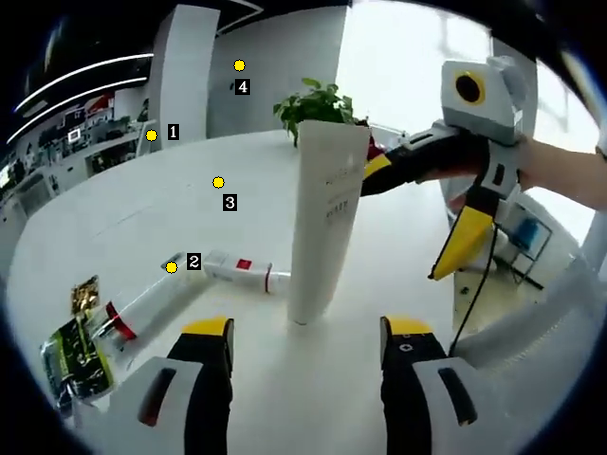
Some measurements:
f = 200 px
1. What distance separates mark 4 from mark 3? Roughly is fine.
It's about 316cm.
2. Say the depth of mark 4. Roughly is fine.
Depth: 228cm.
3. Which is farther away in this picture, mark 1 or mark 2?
It would be mark 1.
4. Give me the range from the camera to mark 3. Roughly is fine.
Maybe 47cm.
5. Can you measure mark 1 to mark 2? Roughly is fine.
My estimate is 183cm.
